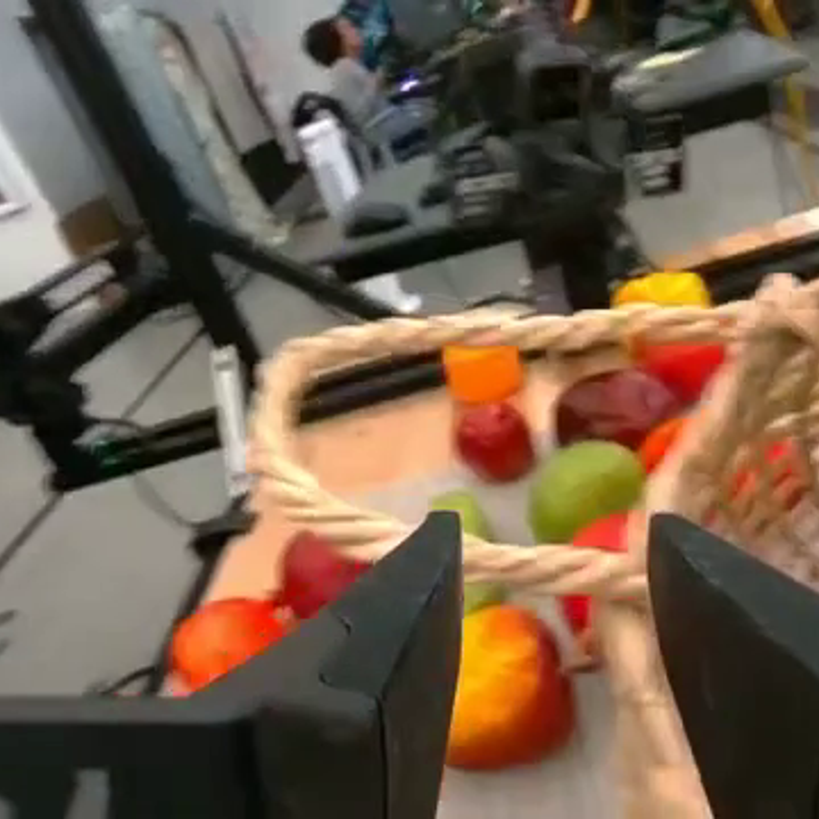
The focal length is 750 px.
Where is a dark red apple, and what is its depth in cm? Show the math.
Location: (492, 433)
Endpoints: (494, 403), (494, 481)
Size in pixels = 481 - 403 = 78 px
Physical size ≈ 6.0 cm
Distance = focal length × physical size / size in pixels = 750 × 6.0 / 78 = 57.7 cm
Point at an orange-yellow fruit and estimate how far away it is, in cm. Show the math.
Location: (513, 720)
Endpoints: (507, 766), (526, 610)
Size in pixels = √((526 - 507)² + (766 - 610)²) = 157 px
Physical size ≈ 7.2 cm
Distance = focal length × physical size / size in pixels = 750 × 7.2 / 157 = 34.4 cm
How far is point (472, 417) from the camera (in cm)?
58.2
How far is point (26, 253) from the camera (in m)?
4.430
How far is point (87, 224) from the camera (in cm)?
450.2
